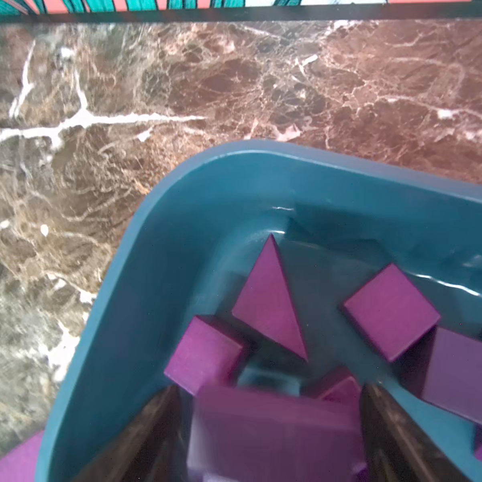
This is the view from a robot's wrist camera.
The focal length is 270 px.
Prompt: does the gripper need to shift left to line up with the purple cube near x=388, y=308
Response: no

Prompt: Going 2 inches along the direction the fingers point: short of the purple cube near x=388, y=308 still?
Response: no

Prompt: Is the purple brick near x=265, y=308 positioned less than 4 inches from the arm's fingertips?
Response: yes

